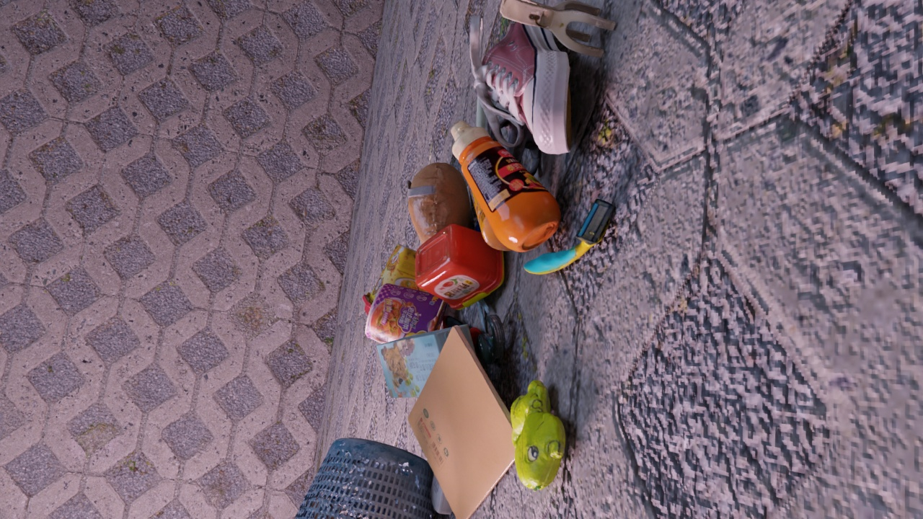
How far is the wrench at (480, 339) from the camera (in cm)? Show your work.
Edge pixels: (443, 326), (503, 326)
Physical size across the view ≈ 7.5 cm
Size in pixels = 503 − 443 = 60 px
Focal length ≈ 660 px
Depth = focal length × physical size ÷ size in pixels = 660 × 7.5 ÷ 60 = 82.5 cm
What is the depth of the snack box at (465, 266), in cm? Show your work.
Edge pixels: (415, 268), (504, 268)
Physical size across the view ≈ 10.5 cm
Size in pixels = 504 − 415 = 89 px
Depth = focal length × physical size ÷ size in pixels = 660 × 10.5 ÷ 89 = 77.9 cm
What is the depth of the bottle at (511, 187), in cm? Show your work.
Edge pixels: (479, 126), (525, 252)
Physical size across the view ≈ 13.1 cm
Size in pixels = √((525 − 479)² + (252 − 126)²) = 134 px
Depth = focal length × physical size ÷ size in pixels = 660 × 13.1 ÷ 134 = 64.5 cm
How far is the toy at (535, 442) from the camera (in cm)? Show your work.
Edge pixels: (532, 381), (544, 488)
Physical size across the view ≈ 9.3 cm
Size in pixels = √((544 − 532)² + (488 − 381)²) = 108 px
Depth = focal length × physical size ÷ size in pixels = 660 × 9.3 ÷ 108 = 56.8 cm
